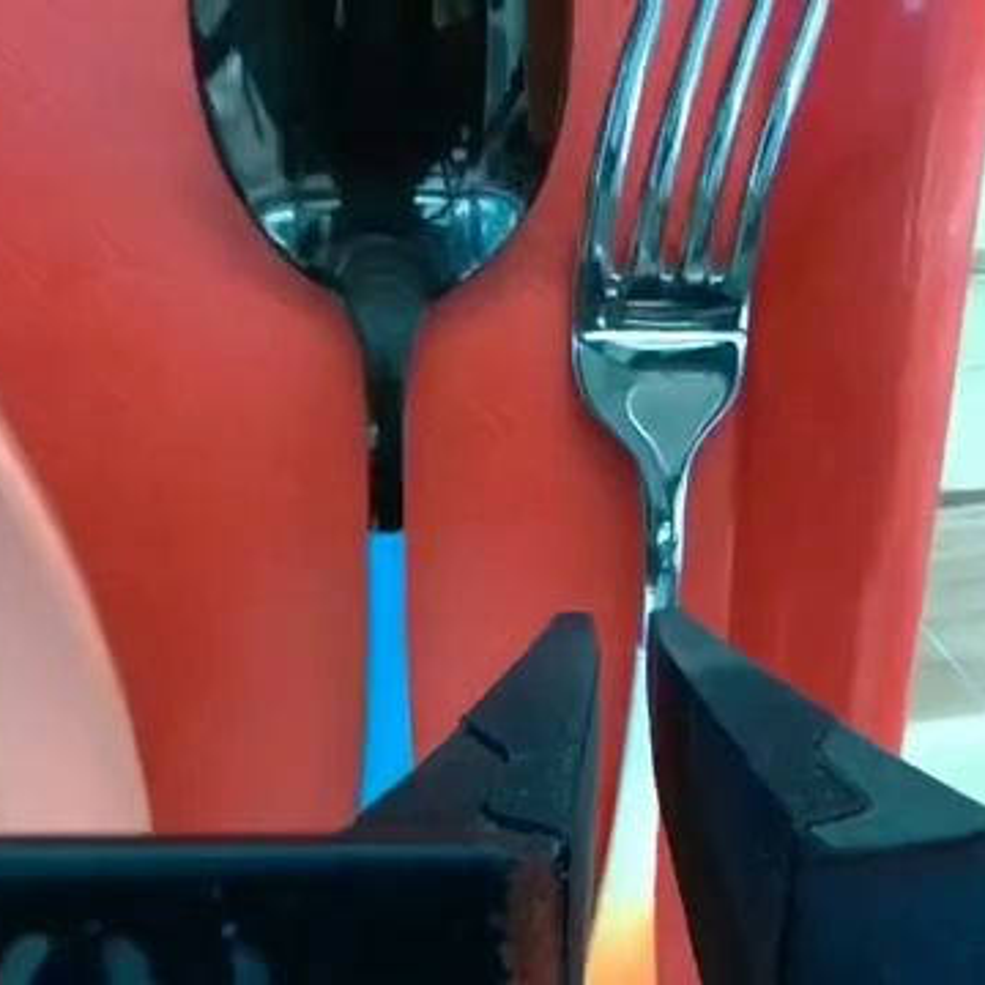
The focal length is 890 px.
Question: nearest to the jaws — the fork or the spoon?
Answer: fork

